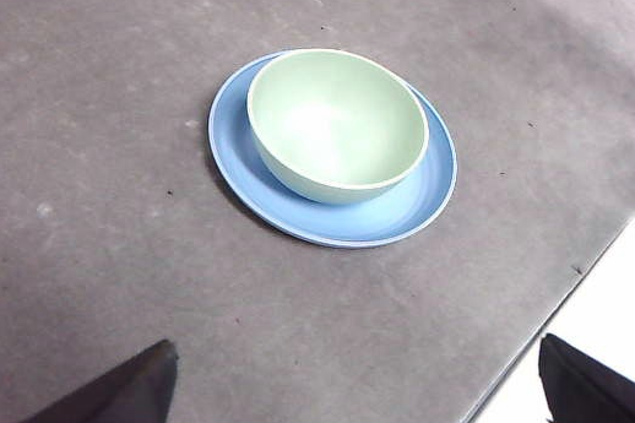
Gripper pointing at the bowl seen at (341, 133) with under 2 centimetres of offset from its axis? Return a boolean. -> false
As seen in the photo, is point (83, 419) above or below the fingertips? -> below
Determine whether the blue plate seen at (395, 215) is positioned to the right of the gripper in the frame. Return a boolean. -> true
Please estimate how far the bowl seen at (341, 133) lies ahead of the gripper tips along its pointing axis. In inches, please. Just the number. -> 14
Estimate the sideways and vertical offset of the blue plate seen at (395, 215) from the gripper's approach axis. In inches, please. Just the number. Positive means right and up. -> [1, -3]
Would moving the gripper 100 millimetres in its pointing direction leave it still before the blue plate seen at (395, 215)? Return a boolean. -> true
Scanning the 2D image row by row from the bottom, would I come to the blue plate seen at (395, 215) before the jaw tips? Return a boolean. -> false
